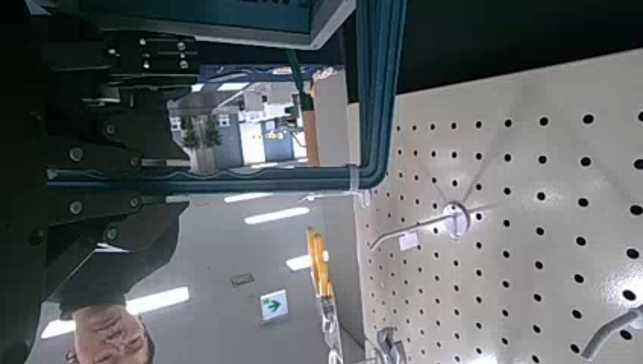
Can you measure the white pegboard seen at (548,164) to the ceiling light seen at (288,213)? 433.5 cm
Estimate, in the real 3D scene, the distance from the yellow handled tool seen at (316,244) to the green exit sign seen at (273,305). 320.6 cm
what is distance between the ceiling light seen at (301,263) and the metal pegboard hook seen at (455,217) 368.0 cm
